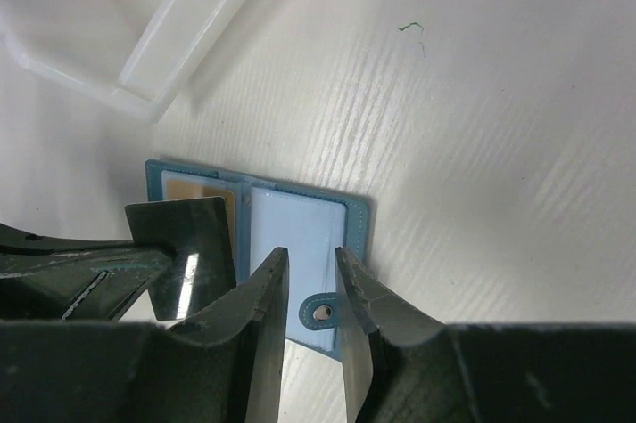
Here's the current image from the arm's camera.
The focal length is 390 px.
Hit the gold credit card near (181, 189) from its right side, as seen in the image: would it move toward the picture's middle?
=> No
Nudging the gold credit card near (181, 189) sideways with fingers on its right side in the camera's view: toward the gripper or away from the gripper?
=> Away from the gripper
